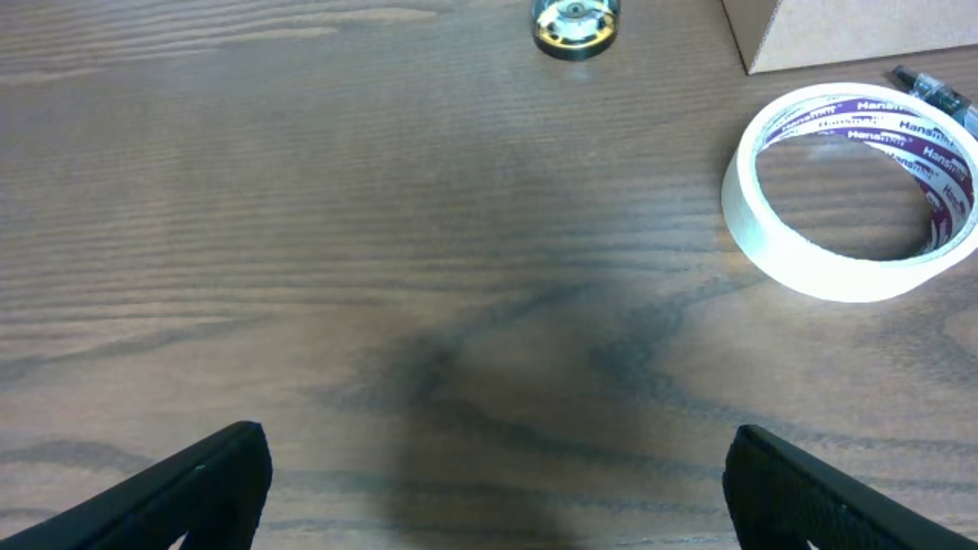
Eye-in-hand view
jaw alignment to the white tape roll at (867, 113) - Right by 0.159 m, then up by 0.042 m.
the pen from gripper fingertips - 0.261 m.
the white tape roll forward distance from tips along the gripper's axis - 0.147 m.
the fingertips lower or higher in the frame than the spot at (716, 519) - Higher.
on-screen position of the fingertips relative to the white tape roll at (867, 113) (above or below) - Below.
